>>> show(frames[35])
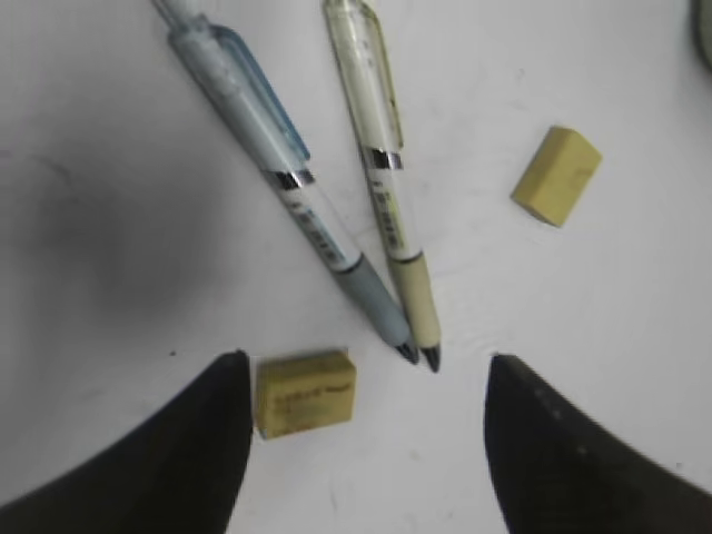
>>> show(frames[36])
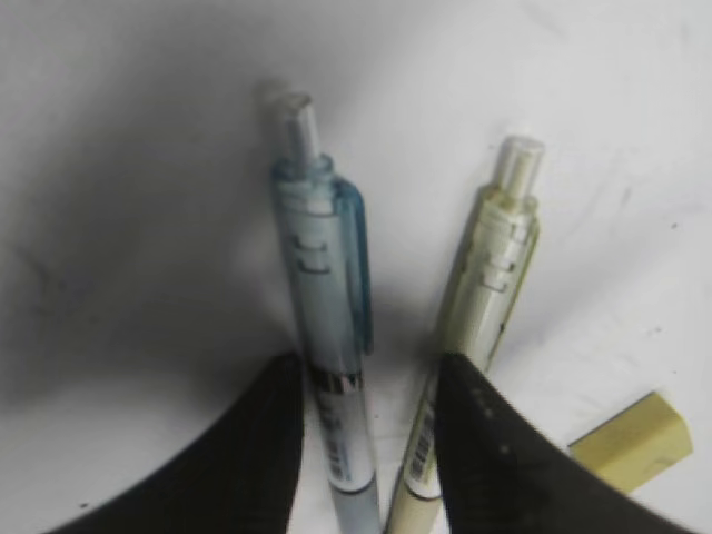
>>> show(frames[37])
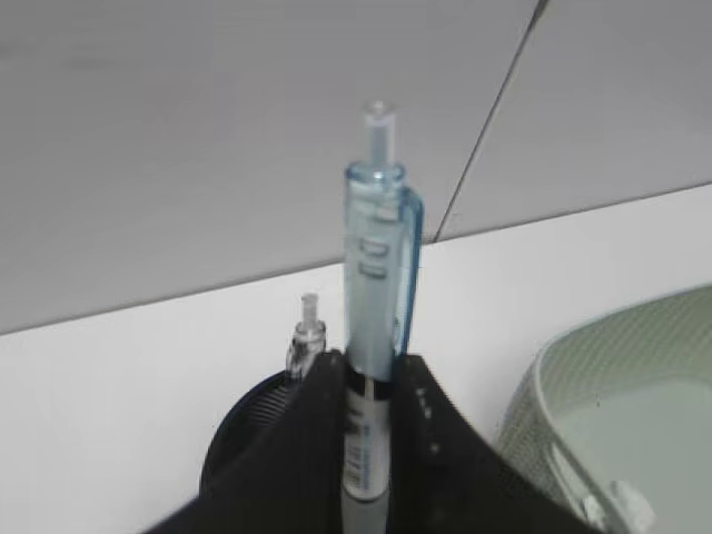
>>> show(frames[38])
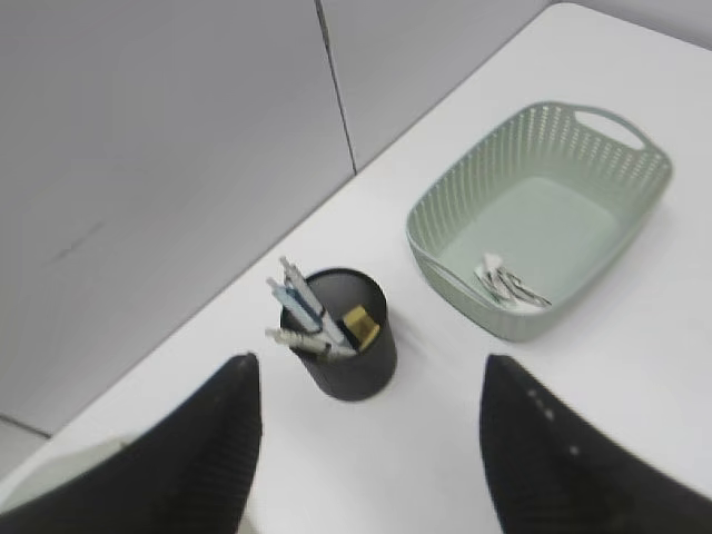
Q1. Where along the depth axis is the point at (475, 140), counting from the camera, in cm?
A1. 61

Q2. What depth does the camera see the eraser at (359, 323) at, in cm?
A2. 43

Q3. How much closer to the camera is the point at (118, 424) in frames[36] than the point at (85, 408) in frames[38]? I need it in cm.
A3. 39

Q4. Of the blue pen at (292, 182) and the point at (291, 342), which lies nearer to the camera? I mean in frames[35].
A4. blue pen at (292, 182)

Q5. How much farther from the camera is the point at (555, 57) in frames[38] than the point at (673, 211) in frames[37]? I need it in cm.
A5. 18

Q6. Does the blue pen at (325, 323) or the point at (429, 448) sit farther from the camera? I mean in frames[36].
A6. point at (429, 448)

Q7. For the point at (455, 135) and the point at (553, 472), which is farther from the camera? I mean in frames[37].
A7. point at (455, 135)

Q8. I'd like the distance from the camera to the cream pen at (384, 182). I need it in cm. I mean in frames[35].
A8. 17

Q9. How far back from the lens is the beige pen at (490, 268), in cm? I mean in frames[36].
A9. 11

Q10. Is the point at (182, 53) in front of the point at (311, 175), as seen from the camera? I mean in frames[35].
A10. Yes.

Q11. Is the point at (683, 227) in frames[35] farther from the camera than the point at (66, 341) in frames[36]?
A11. Yes.

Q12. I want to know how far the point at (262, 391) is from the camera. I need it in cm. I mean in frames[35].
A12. 17

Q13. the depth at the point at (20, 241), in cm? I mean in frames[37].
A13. 26

